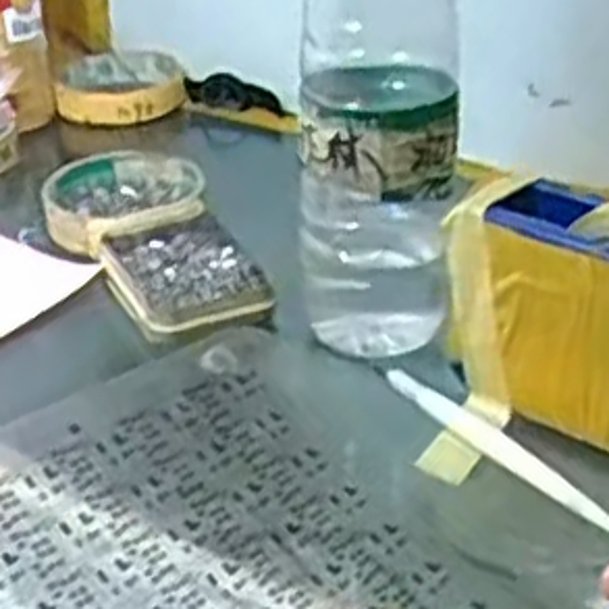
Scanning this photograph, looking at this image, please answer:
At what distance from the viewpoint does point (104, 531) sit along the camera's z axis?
301mm

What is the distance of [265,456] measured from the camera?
332mm

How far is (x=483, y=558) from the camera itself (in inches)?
21.19

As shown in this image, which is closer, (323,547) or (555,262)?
(323,547)

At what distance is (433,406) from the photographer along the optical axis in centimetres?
49.9

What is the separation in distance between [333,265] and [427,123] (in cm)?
8.1

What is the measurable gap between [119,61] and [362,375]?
1.349 feet

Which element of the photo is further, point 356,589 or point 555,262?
point 555,262

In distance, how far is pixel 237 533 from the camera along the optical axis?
312mm

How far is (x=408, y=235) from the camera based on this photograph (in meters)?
0.555

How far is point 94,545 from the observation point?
29.7 cm

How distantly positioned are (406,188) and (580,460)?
127 mm

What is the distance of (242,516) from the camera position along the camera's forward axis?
316 millimetres

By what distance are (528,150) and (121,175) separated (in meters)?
0.288

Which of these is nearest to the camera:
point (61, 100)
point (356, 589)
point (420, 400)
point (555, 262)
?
point (356, 589)

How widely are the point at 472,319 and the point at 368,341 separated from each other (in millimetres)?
67

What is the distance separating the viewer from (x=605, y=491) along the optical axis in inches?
18.88

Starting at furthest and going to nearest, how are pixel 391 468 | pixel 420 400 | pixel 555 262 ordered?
1. pixel 391 468
2. pixel 420 400
3. pixel 555 262

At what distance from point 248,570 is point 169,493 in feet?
0.094

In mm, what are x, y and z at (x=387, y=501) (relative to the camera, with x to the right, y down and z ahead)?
(38, 90, 571)

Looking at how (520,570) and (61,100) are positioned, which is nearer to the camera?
(520,570)

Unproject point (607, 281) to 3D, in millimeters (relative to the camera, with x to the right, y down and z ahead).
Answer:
(109, -8, 443)

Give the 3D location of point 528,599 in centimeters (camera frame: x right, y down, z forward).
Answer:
(9.4, 12.3, 52.3)
